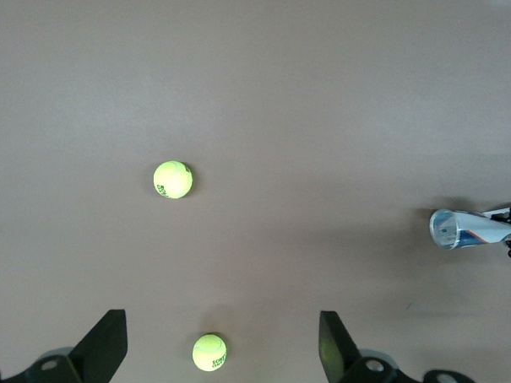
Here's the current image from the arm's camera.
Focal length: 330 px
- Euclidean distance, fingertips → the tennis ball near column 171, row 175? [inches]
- My estimate: 17.1 inches.
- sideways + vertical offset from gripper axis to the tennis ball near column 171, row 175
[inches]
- The gripper should go 4.5 inches to the left and 3.2 inches up.
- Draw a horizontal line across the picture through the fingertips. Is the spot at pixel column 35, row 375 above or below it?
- In the picture, the spot at pixel column 35, row 375 is below the fingertips.
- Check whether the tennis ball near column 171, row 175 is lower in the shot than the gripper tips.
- No.
